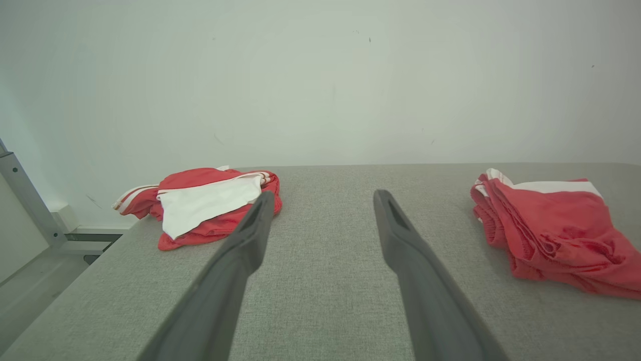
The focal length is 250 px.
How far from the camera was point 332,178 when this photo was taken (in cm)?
44.0

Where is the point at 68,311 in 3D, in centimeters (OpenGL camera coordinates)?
(-26.4, -12.5, -23.7)

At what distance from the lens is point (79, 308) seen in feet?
0.783

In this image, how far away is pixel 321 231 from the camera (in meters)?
0.306

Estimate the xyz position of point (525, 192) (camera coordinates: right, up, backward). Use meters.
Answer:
(0.241, -0.001, -0.280)

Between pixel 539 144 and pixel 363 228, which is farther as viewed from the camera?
pixel 539 144

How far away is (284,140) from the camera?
2.150ft

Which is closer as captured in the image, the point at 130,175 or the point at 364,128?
the point at 364,128

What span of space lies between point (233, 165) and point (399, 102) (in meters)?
0.476

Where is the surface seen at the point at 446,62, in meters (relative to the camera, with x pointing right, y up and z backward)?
(0.296, 0.304, -0.566)

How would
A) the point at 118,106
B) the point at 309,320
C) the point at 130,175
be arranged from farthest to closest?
the point at 130,175
the point at 118,106
the point at 309,320

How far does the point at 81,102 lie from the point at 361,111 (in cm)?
75.7

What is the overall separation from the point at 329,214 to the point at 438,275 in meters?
0.266

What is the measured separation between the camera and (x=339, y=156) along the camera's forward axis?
671 mm

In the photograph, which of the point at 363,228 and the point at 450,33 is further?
the point at 450,33

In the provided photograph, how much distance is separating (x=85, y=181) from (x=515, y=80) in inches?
49.08

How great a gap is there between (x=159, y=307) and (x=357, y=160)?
55.2cm

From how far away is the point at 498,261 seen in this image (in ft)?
0.836

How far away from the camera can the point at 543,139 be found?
2.087 feet

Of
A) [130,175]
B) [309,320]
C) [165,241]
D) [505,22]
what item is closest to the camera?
[309,320]

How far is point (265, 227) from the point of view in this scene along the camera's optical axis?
0.091m

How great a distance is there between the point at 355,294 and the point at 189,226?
0.211m

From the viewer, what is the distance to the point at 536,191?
285 mm
